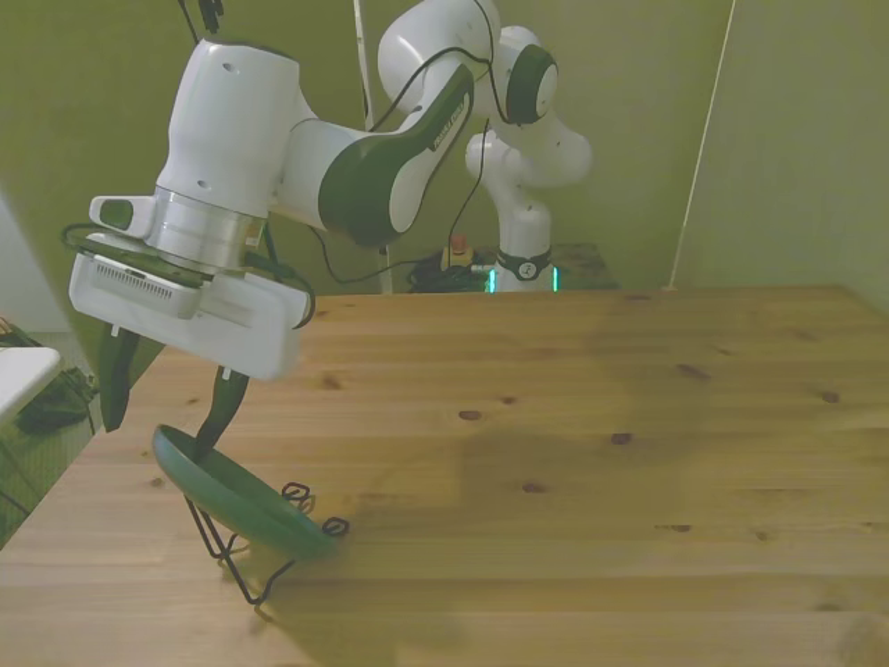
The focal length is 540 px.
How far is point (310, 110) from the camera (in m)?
0.487
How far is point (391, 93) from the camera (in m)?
0.618
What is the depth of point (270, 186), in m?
0.444
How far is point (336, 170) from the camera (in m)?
0.444
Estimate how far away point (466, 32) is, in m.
0.612
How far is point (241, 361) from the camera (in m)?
0.436
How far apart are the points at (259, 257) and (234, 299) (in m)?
0.039
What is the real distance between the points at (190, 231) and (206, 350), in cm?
9.7
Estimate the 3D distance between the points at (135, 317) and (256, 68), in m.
0.222
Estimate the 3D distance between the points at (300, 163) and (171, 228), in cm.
11.8
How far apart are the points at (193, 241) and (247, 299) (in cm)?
5.8
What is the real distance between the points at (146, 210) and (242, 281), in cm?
8.7
